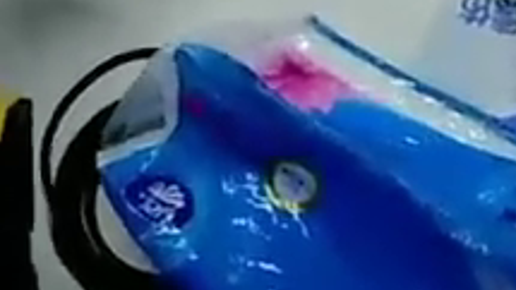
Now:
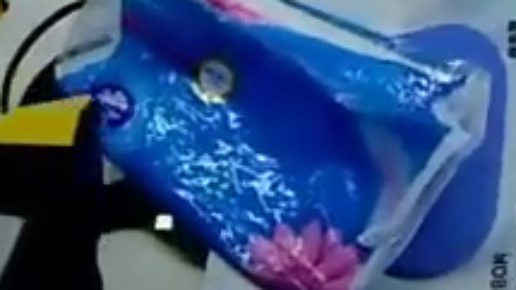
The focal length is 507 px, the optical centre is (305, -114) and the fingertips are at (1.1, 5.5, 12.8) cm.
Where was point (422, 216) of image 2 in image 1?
out of view
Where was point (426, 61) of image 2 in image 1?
out of view
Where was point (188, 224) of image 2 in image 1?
out of view
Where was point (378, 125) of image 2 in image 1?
[494, 270]
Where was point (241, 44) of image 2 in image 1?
[327, 149]
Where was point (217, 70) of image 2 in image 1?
[296, 173]
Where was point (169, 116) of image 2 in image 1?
[235, 221]
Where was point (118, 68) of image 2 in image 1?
[173, 157]
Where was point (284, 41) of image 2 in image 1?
[380, 145]
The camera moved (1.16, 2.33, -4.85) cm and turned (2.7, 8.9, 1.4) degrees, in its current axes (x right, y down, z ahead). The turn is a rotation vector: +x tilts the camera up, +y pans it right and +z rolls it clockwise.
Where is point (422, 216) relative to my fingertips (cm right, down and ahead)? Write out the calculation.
Same point in image 1: out of view, so can't triangulate
Depth ~ 11.4 cm
Right of the camera ~ 3.2 cm
Down from the camera ~ 9.0 cm
Offset = (right, down, depth) - fingertips = (3.2, 9.0, 11.4) - (1.1, 5.5, 12.8) = (2.1, 3.5, -1.4) cm
Between the fingers? no
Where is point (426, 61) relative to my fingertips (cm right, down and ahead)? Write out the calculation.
Same point in image 1: out of view, so can't triangulate
Depth ~ 19.4 cm
Right of the camera ~ 4.9 cm
Down from the camera ~ 7.1 cm
Offset = (right, down, depth) - fingertips = (4.9, 7.1, 19.4) - (1.1, 5.5, 12.8) = (3.8, 1.6, 6.6) cm
Between the fingers? no
